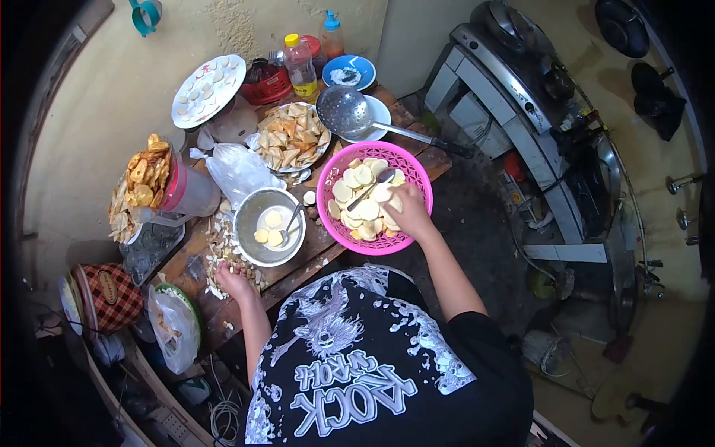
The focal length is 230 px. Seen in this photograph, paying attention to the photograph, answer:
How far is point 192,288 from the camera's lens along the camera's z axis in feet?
1.767

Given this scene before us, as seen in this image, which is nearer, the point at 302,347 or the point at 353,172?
the point at 302,347

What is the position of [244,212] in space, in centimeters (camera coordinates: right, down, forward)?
(-29.7, -3.0, 49.8)

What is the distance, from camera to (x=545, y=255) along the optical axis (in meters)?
1.267

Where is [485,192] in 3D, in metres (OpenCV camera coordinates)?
(0.840, -0.229, 1.458)

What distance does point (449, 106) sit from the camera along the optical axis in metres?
1.499

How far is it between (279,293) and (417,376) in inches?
18.20

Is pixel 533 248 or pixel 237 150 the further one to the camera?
pixel 533 248

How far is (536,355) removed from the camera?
118.5cm

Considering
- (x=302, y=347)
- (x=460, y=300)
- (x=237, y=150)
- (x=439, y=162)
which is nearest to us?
(x=302, y=347)

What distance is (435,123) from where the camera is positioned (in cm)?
116.7

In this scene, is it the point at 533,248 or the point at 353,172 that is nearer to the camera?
the point at 353,172

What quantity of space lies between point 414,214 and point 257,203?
37.6 cm

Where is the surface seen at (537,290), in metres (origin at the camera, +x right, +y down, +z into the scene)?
(1.319, 0.511, 1.361)

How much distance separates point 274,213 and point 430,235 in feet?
1.255

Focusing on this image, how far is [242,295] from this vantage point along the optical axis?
397mm

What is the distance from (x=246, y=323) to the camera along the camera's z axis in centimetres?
38.2

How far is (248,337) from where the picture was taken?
1.225ft

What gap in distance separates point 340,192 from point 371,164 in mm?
105

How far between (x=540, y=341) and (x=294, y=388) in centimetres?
202.6

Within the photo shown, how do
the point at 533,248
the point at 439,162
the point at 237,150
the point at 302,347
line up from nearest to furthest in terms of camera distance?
the point at 302,347, the point at 237,150, the point at 439,162, the point at 533,248

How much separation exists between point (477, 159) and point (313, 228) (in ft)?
4.558

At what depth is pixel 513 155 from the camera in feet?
4.076
